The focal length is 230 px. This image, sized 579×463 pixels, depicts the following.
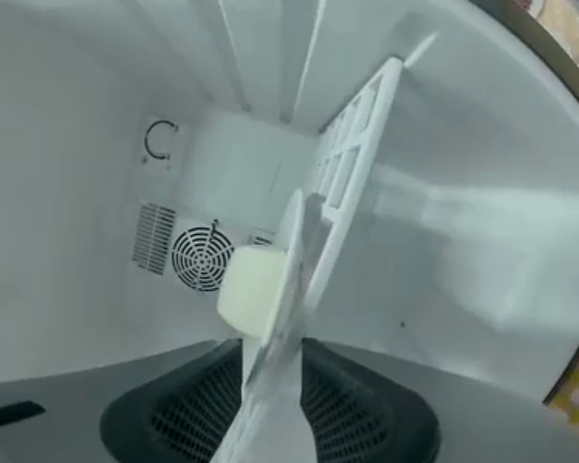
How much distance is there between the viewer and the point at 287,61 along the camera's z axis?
110mm

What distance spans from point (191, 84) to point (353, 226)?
22.4 centimetres

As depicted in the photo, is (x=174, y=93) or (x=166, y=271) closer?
(x=174, y=93)

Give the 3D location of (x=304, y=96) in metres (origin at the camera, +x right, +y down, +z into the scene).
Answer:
(0.011, -0.094, 0.151)

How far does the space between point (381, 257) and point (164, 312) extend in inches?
11.47

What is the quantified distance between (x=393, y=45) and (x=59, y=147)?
0.249 m

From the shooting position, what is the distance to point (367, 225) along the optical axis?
0.891ft

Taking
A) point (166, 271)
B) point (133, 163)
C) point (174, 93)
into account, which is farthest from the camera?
point (166, 271)

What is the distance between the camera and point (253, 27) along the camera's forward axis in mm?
86

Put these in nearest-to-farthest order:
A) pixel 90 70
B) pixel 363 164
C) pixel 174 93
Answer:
pixel 363 164
pixel 90 70
pixel 174 93

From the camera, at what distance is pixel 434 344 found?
0.672 feet

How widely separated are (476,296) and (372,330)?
0.150 m

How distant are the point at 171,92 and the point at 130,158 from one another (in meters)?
0.096

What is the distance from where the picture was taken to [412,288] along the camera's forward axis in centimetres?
27.1

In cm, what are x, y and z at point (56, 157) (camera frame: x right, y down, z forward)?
(-20.0, -6.5, 14.3)

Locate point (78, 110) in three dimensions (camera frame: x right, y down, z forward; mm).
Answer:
(-184, -108, 147)

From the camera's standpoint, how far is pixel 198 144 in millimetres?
243

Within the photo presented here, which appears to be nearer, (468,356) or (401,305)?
(468,356)

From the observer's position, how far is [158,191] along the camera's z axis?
0.251 metres

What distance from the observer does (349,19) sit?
69 millimetres

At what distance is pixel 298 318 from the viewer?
0.110 metres

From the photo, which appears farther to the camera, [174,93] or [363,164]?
[174,93]

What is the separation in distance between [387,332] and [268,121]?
0.294 m
